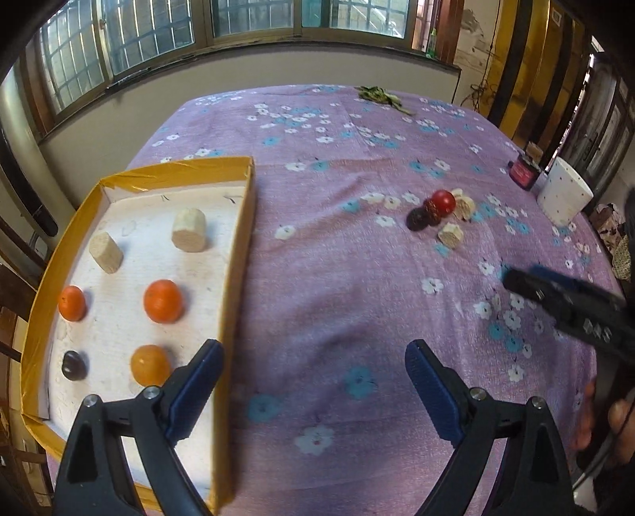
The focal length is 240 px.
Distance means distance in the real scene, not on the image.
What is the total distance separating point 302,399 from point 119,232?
27.0 cm

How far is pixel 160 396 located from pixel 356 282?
16.8cm

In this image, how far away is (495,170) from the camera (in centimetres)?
33.3

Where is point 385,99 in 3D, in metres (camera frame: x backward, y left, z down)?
(-0.445, -0.168, -0.406)

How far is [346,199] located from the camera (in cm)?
25.2

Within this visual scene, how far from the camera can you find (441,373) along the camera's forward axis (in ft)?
0.260

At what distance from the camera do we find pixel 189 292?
190 millimetres

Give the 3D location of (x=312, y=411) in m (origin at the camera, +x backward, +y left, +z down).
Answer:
(-0.147, 0.000, 0.093)

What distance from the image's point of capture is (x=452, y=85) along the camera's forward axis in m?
0.925

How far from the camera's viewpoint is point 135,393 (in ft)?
0.449

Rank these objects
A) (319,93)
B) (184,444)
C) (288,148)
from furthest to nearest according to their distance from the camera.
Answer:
(319,93) > (288,148) > (184,444)

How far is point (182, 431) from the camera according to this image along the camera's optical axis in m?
0.062

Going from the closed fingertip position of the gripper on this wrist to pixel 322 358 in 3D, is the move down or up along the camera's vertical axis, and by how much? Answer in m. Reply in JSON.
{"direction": "down", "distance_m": 0.026}

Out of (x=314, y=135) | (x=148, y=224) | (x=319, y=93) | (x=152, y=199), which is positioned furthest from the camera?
(x=319, y=93)

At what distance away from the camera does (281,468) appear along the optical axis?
124mm

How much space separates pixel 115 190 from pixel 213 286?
0.733 feet

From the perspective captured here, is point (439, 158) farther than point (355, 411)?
Yes

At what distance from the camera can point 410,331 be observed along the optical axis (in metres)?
0.179

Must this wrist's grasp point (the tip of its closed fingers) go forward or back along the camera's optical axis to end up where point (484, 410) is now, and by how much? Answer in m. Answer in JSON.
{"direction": "back", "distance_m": 0.074}

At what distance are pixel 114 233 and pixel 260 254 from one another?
19.5cm

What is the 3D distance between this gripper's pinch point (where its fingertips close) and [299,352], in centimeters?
4.6

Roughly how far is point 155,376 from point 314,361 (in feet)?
0.376

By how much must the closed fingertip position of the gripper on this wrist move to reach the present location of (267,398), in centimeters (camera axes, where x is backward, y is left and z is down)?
(-2.0, 3.1, 5.1)

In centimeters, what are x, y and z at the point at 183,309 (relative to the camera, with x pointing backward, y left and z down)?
(-18.1, 10.8, 2.9)

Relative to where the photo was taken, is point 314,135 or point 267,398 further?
point 314,135

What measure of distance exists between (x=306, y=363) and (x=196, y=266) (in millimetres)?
129

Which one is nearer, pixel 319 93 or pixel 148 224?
pixel 148 224
